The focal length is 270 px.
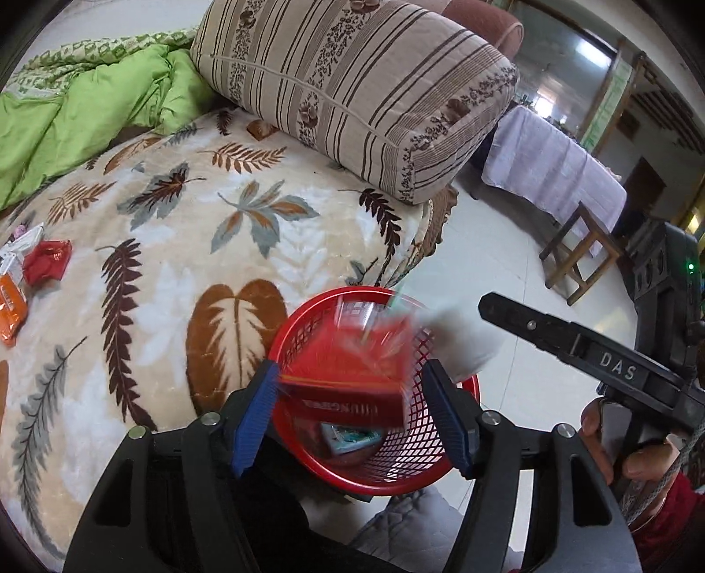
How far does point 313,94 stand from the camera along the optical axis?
0.395m

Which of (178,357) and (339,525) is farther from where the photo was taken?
(339,525)

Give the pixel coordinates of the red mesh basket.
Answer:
(375, 467)

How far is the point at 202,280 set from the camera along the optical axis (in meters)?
0.245

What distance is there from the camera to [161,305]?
0.215m

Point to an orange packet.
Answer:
(11,309)

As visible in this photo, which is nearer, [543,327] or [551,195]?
[543,327]

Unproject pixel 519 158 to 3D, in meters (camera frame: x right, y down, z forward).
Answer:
(1.040, -0.841, 1.286)

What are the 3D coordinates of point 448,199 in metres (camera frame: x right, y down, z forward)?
(0.222, -0.218, 0.570)

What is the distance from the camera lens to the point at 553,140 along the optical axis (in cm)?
107.4

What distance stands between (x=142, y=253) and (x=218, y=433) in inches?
11.19

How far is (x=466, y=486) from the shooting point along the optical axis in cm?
56.6

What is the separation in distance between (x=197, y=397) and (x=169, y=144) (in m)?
0.513

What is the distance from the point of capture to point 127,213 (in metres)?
0.276

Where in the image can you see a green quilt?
[88,102]

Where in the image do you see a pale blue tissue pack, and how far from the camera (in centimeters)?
(350, 439), 32.2 centimeters

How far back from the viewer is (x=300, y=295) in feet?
0.926

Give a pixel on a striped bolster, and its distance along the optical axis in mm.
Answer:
(353, 88), 344 mm

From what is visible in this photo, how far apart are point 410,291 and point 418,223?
0.480 meters

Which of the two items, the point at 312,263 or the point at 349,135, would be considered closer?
the point at 312,263

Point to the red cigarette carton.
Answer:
[348,379]

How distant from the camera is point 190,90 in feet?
1.419
